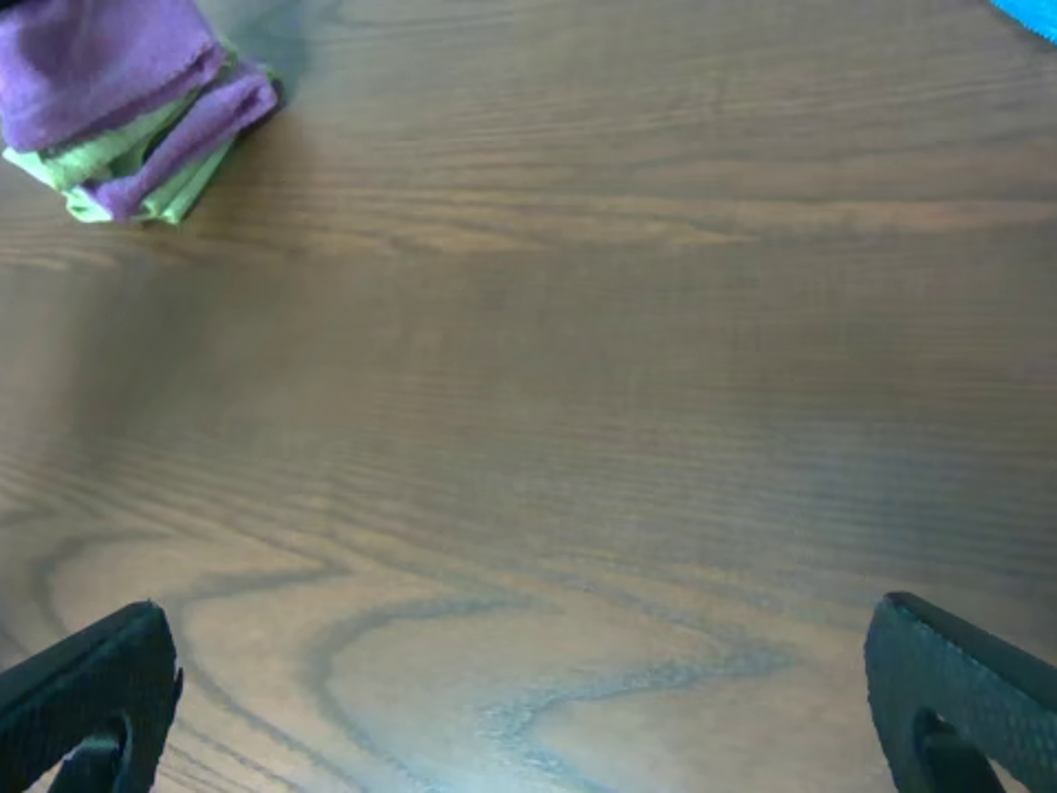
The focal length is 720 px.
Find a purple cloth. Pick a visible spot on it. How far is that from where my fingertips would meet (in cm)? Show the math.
Where the fingertips would meet: at (505, 656), depth ≈ 9.5 cm
Purple cloth: at (236, 102), depth ≈ 50.7 cm
Forward = object depth − fingertip depth = 50.7 − 9.5 = 41.2 cm
Right of the fingertips ≈ -19.2 cm
Down from the fingertips ≈ -24.2 cm
Distance = √(forward² + right² + down²) = √(41.2² + (-19.2)² + (-24.2)²) = 51.5 cm
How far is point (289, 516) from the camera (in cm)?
35.8
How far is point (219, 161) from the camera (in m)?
0.523
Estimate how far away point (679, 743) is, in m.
0.248
